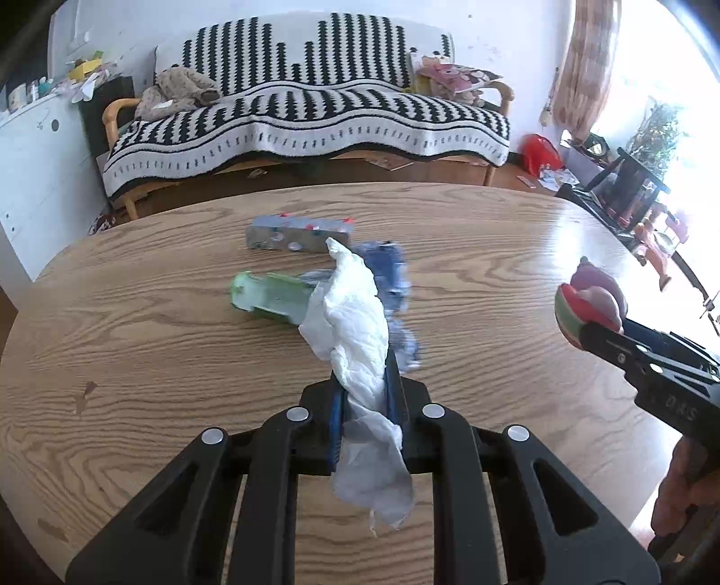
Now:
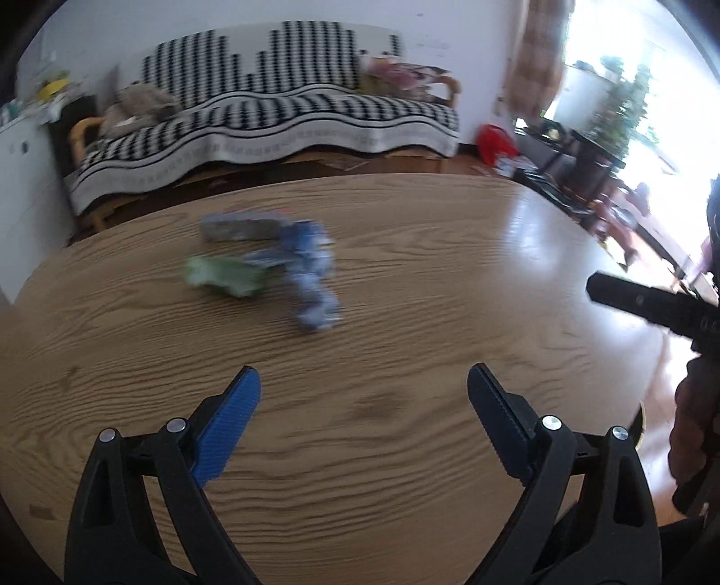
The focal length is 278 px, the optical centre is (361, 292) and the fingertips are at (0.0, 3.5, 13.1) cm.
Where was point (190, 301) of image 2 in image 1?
[232, 324]
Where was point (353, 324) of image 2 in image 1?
[432, 369]
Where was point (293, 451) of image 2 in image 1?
[355, 516]
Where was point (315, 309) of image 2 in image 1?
[400, 354]
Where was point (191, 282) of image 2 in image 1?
[239, 304]
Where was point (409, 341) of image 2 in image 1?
[488, 392]
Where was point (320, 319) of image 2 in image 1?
[404, 367]
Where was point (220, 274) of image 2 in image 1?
[277, 296]
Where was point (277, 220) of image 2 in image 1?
[343, 233]
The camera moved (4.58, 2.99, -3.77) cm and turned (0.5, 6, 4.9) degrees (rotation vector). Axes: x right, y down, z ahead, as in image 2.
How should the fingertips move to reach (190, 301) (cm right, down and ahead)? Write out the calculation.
In image 1: (232, 324)
Lens distortion: significant, but it mostly cancels in the depth
Corrected for the turn = (232, 324) rotated by (-0.5, -6, -4.9) degrees = (198, 341)
Disparity in y = 341 − 301 = 40 px
Pixels from centre = 341 − 292 = 49 px
Depth = (focal length × move down − pixels from centre × move ahead) / disparity = (278 × 2.99 − 49 × (-3.77)) / 40 = (831.22 − (-184.73)) / 40 = 1015.95 / 40 = 25.4 cm
Right of the camera ≈ -18.2 cm
Down from the camera ≈ 1.0 cm
Offset = (right, down, depth) − fingertips = (-18.2, 1.0, 25.4) − (0.0, 3.5, 13.1) = (-18.2, -2.5, 12.3) cm
Between the fingers? no
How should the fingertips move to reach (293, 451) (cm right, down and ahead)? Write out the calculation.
In image 1: (355, 516)
Lens distortion: too large to triangulate
Depth by eye ≈ 16.9 cm
Right of the camera ≈ -4.9 cm
Down from the camera ≈ 11.3 cm
Offset = (right, down, depth) − fingertips = (-4.9, 11.3, 16.9) − (0.0, 3.5, 13.1) = (-4.9, 7.8, 3.8) cm
Between the fingers? no
